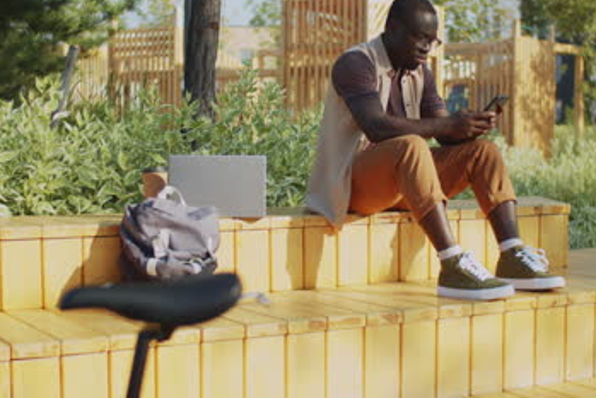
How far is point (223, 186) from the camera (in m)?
3.832
